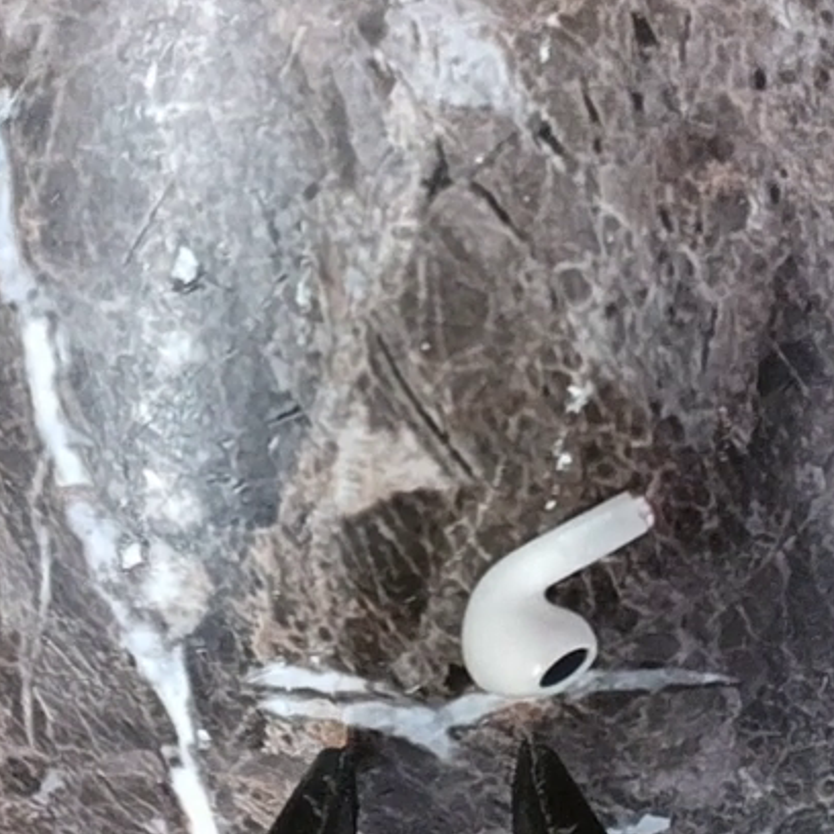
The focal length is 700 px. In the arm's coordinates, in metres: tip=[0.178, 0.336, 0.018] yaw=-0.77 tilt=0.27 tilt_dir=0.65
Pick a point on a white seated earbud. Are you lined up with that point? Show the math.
White seated earbud: at (526, 646)
Going straight down, the gripper lands at: (433, 757)
Error right in the picture ≈ 0.012 m
Error up in the picture ≈ 0.024 m
Picture right, in the arm's axes = (cos(yaw), sin(yaw)) = (cos(-0.77), sin(-0.77)) = (0.718, -0.696)
Picture up, in the arm's axes = (-sin(yaw), cos(yaw)) = (0.696, 0.718)
Move = error right * picture right + error up * picture up = 0.012 * (0.718, -0.696) + 0.024 * (0.696, 0.718) = (0.025, 0.009) m
New position = tip + move = (0.178, 0.336) + (0.025, 0.009) = (0.203, 0.345) m
Length of the move = sqrt(0.025^2 + 0.009^2) = 0.027 m
Lined up (within 0.02 m)? 0.027 >= 0.02, so no
